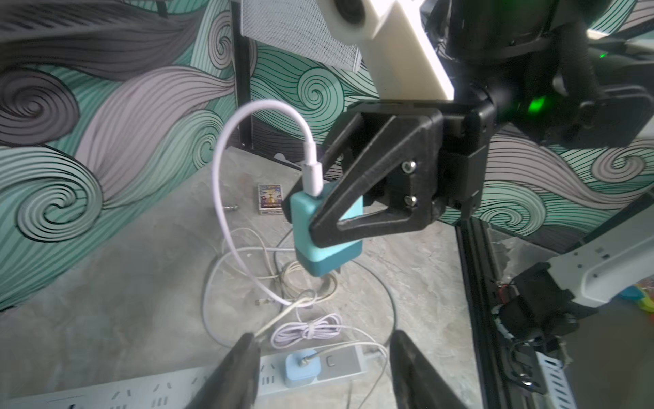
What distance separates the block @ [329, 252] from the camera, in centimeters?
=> 12.7 centimeters
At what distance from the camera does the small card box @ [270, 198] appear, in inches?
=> 22.1 inches
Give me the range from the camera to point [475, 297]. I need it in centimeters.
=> 48.6 centimeters
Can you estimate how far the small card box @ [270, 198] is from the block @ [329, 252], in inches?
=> 17.9 inches
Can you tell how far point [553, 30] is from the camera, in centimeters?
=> 13.5 centimeters
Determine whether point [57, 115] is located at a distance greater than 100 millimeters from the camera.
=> Yes
